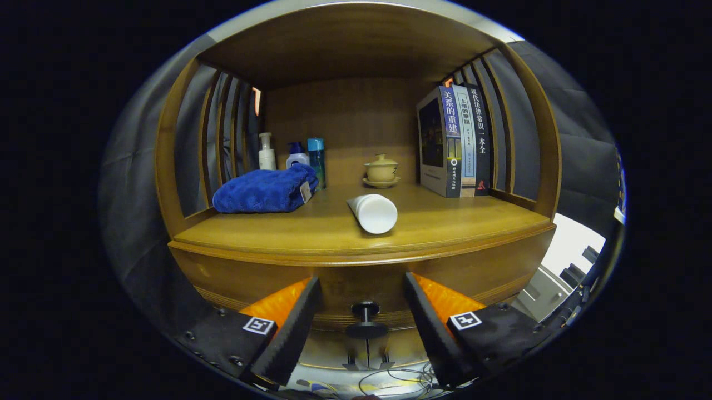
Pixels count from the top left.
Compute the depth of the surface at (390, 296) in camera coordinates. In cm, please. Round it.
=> Around 15 centimeters
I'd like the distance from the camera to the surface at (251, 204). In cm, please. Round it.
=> Around 25 centimeters
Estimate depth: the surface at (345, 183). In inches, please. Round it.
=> Around 20 inches
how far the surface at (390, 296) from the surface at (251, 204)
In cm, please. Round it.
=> Around 25 centimeters
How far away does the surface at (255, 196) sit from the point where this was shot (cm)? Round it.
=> Around 25 centimeters
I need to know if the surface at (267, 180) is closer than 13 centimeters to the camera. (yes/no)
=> No
